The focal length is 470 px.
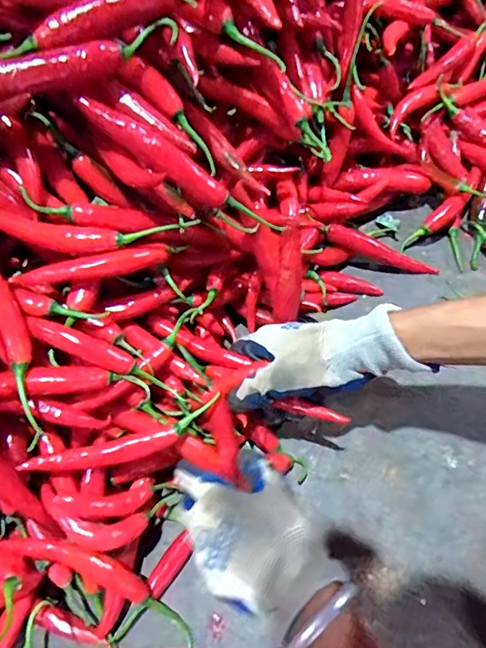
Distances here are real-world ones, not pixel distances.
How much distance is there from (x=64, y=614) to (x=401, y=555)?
0.286m

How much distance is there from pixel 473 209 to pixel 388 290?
13.6cm

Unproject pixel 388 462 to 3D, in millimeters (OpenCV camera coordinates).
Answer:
(133, 127, 427)

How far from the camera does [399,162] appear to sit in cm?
53.9

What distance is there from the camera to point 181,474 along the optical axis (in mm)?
358

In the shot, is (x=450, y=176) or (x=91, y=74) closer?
(x=91, y=74)

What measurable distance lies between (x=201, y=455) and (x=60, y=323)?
152 millimetres

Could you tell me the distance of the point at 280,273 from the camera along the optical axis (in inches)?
15.55

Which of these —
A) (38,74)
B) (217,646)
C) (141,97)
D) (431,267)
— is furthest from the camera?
(431,267)

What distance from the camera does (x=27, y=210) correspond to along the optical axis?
339 mm

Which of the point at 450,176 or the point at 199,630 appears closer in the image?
the point at 199,630

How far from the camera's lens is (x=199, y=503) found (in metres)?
0.333

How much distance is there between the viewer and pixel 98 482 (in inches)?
14.32

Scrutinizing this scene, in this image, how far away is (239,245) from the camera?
16.50 inches

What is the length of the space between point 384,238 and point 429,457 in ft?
0.770

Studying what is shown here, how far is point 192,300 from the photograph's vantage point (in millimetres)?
424

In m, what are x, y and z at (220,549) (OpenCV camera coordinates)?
(-0.015, 0.153, 0.318)

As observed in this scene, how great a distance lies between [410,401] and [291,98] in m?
0.296

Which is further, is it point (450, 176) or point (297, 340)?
point (450, 176)

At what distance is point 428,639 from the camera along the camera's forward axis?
37.4cm

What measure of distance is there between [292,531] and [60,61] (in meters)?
0.343

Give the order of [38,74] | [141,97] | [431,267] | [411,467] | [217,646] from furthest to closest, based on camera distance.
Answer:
[431,267] → [411,467] → [217,646] → [141,97] → [38,74]

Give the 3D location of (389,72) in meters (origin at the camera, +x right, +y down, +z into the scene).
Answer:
(0.151, -0.259, 0.482)
